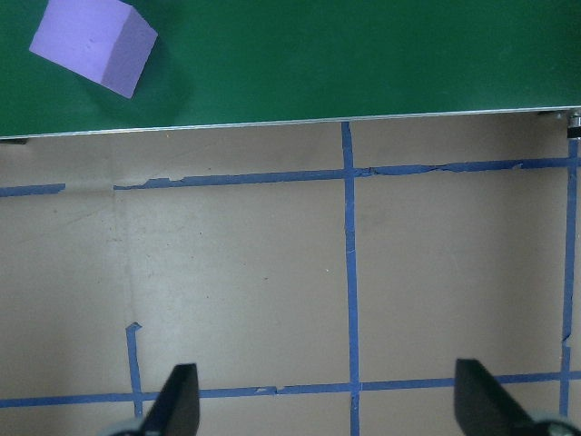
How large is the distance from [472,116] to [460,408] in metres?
0.369

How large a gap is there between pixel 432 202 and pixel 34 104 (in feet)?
1.290

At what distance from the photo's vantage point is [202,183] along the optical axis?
0.448m

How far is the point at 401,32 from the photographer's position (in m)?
0.360

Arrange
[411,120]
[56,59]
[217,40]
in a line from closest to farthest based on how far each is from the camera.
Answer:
[56,59] < [217,40] < [411,120]

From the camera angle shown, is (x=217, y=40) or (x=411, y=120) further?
(x=411, y=120)

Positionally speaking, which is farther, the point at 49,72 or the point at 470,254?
the point at 470,254

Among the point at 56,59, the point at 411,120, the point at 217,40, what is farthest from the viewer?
the point at 411,120

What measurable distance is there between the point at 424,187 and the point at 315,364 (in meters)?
0.230

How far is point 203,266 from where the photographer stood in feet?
1.506

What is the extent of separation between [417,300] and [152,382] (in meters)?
0.312

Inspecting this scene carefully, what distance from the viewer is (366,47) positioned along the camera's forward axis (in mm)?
360

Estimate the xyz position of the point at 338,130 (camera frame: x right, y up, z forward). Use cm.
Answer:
(4.6, 9.2, 44.2)

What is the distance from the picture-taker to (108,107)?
36.4cm

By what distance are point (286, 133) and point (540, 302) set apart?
336 millimetres

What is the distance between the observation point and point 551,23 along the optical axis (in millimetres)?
361

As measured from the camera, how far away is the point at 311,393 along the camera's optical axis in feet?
1.563

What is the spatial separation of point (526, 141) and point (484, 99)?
11.4 centimetres

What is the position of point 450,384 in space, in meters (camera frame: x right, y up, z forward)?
(0.177, -0.190, 0.475)

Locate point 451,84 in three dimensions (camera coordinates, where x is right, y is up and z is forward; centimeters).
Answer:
(13.6, 11.5, 36.4)

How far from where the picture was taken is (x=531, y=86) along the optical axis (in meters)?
0.364

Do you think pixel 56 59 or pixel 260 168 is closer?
pixel 56 59

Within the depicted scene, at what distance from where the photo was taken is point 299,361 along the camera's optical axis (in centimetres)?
47.2
